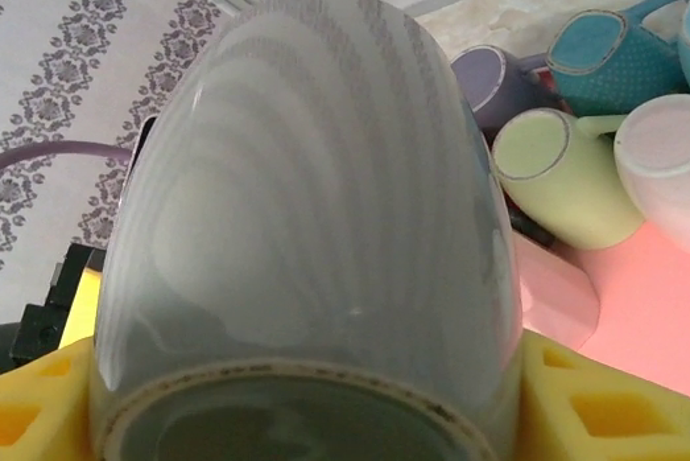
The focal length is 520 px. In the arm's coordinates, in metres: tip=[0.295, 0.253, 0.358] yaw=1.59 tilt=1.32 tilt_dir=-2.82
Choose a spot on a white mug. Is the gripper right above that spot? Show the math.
White mug: at (664, 136)
Going straight down, the gripper lands at: (291, 371)
Error right in the image ≈ 0.053 m
Error up in the image ≈ 0.175 m
Image right, in the arm's axes = (cos(yaw), sin(yaw)) = (cos(1.59), sin(1.59)) = (-0.019, 1.000)
Image up, in the arm's axes = (-sin(yaw), cos(yaw)) = (-1.000, -0.019)
Move = error right × image right + error up × image up = 0.053 × (-0.019, 1.000) + 0.175 × (-1.000, -0.019) = (-0.176, 0.050) m
Target = tip + move = (0.295, 0.253) + (-0.176, 0.050) = (0.119, 0.303) m
Distance to move = √((-0.176)² + 0.050²) = 0.183 m
Lined up (within 0.02 m)? 0.183 ≥ 0.02, so no
